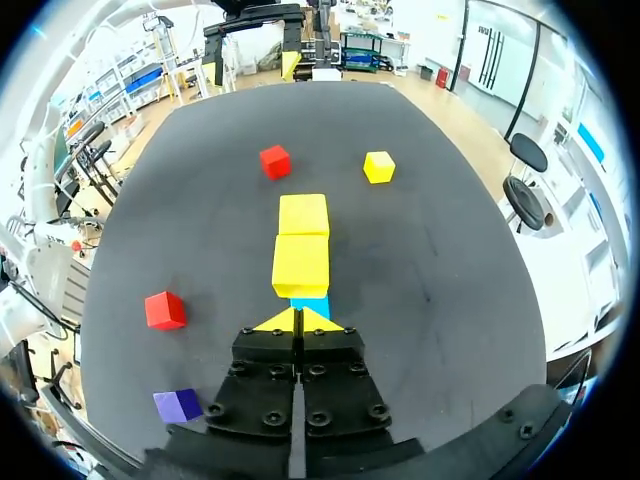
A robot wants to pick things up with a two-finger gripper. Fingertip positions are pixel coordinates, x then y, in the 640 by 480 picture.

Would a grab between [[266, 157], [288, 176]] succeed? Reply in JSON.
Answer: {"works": true}

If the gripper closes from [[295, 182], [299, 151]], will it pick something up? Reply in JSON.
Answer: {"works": false, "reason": "slips"}

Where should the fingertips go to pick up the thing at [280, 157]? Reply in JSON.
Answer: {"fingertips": [[258, 174], [292, 160]]}

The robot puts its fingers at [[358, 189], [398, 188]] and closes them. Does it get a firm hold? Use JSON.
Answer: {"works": false, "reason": "misses"}

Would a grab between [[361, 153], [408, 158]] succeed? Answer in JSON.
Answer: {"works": false, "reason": "misses"}

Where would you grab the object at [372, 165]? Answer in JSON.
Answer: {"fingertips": [[359, 172], [395, 171]]}

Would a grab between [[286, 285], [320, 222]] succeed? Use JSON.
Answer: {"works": false, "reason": "too_narrow"}

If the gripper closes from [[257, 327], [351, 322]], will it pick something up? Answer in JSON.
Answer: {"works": false, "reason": "misses"}

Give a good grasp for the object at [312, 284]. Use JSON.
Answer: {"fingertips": [[268, 256], [342, 256]]}

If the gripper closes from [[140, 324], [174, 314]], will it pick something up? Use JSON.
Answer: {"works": false, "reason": "finger_hits_object"}

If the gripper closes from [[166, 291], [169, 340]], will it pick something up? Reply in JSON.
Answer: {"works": true}

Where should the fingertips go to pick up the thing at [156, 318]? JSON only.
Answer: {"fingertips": [[148, 293], [193, 346]]}

